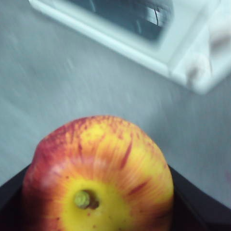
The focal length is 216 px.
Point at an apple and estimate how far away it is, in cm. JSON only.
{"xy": [100, 178], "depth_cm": 7.6}
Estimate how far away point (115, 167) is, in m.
0.076
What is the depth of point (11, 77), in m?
0.399
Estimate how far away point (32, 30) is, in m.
0.434
